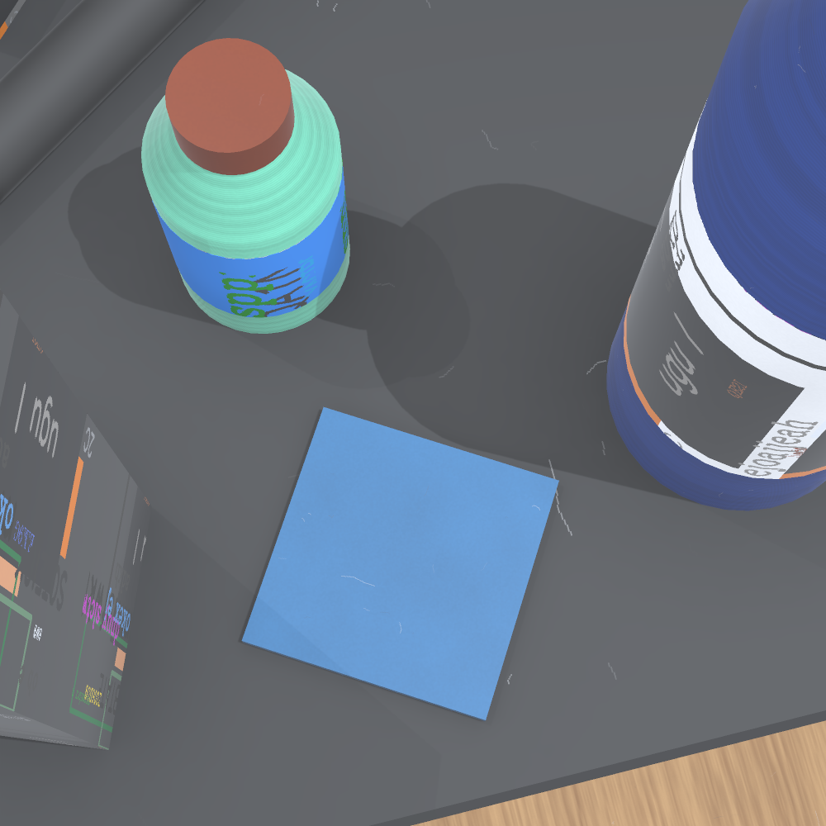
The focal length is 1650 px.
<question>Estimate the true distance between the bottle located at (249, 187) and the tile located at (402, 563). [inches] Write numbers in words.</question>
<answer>Five inches</answer>
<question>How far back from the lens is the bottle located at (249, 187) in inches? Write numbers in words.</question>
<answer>Sixteen inches</answer>
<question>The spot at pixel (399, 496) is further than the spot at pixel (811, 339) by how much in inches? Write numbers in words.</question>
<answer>Five inches</answer>
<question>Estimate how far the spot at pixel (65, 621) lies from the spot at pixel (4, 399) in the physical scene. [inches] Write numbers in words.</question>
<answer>Four inches</answer>
